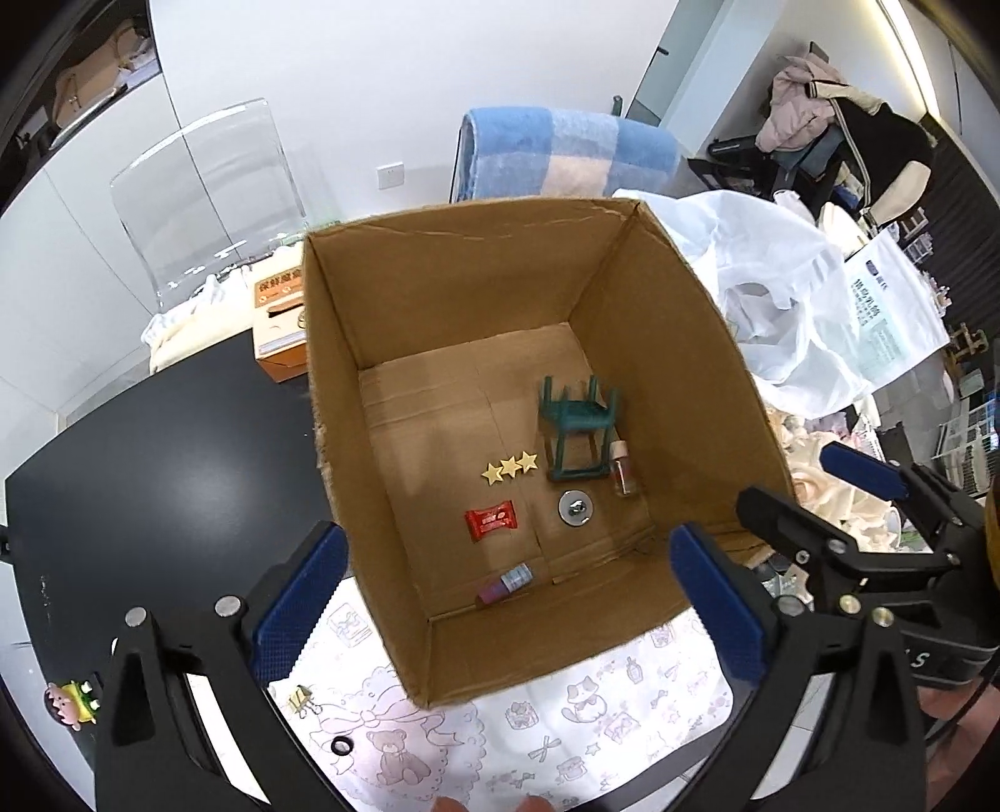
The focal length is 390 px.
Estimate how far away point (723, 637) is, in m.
0.070
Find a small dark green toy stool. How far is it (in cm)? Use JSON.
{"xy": [567, 415], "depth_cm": 38.5}
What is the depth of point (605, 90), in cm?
94.5
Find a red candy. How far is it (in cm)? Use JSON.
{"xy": [498, 517], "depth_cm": 36.2}
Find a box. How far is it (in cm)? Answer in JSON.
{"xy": [279, 311], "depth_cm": 34.4}
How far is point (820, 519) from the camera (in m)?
0.094
